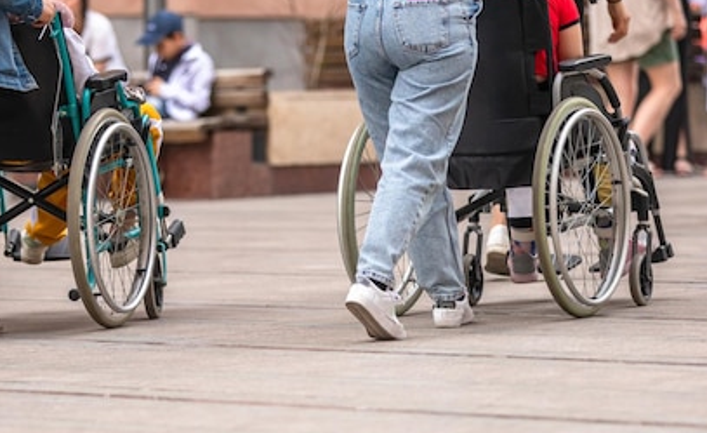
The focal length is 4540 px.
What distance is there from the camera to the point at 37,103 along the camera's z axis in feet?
47.7

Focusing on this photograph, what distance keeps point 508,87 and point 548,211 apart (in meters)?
0.51

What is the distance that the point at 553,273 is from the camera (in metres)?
14.0

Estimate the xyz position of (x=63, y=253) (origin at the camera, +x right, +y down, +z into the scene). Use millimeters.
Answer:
(-1001, 126, 15658)

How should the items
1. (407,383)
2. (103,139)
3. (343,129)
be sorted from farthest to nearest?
(343,129), (103,139), (407,383)

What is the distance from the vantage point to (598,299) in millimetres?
14591

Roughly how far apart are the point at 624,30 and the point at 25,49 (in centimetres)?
229

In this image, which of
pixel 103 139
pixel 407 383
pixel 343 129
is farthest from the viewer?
pixel 343 129

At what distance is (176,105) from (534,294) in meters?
13.0

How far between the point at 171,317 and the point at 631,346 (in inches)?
112

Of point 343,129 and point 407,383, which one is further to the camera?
point 343,129

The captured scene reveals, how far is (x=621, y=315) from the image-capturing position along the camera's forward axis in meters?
14.6

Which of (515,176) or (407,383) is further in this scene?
(515,176)

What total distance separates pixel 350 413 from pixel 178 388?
107 cm

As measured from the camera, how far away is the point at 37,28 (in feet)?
48.2

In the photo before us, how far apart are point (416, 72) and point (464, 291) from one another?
1020 mm

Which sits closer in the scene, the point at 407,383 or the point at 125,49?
the point at 407,383

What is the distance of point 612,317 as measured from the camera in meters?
14.5

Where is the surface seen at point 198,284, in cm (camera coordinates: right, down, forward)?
(-61, 27, 1785)

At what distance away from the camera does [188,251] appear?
2105cm

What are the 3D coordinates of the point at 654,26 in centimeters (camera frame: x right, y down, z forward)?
(183, -116, 2772)

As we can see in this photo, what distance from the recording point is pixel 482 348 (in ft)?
42.8

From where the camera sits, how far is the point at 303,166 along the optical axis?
30.4 metres
